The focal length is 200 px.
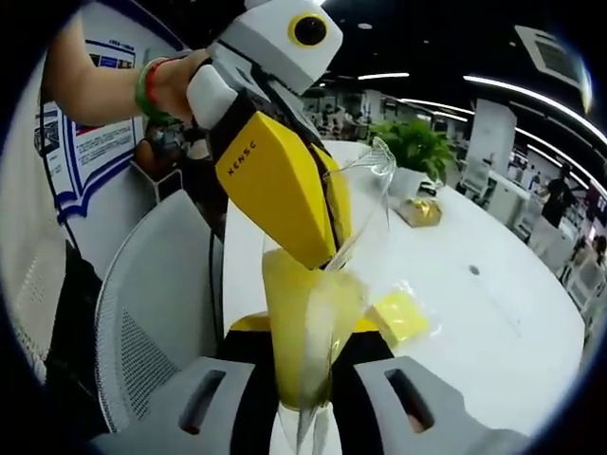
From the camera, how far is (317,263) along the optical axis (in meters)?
0.058

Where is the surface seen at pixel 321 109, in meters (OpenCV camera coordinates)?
(0.465, -3.152, 4.837)

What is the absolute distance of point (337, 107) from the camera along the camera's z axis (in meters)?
4.735

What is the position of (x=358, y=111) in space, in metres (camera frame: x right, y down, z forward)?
(1.486, -3.176, 4.846)

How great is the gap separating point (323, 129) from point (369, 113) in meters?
1.405

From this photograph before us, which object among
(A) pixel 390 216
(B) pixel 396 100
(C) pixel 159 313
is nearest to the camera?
(C) pixel 159 313

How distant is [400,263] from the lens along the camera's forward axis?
16.83 inches

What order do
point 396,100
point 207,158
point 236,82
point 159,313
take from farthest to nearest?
point 396,100 > point 207,158 > point 159,313 > point 236,82

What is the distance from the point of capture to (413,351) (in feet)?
0.795

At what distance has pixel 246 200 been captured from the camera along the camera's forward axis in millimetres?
60

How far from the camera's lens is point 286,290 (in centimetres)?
7.1

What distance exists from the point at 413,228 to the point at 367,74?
5.534 m

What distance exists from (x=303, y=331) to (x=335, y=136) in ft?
17.342

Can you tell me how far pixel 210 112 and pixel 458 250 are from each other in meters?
0.652

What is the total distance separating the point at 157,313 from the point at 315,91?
583.8cm

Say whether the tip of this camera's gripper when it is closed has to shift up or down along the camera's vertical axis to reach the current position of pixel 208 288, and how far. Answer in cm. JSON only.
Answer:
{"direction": "down", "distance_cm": 6.7}

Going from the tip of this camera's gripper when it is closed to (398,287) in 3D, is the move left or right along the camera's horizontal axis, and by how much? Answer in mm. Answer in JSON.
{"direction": "right", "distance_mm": 180}

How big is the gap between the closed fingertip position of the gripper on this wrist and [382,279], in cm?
30.3

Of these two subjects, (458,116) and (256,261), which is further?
(458,116)

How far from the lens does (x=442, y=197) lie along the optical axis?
2.683ft

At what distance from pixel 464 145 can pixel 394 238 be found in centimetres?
495.0

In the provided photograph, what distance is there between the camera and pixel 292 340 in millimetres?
64

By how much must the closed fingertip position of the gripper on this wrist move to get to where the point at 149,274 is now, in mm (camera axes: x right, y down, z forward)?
(-235, 17, 91)

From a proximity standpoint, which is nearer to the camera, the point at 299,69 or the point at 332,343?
the point at 332,343

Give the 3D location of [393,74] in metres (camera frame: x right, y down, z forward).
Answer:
(2.282, -3.894, 3.736)

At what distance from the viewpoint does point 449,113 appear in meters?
3.560

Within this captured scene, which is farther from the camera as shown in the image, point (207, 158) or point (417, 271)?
point (207, 158)
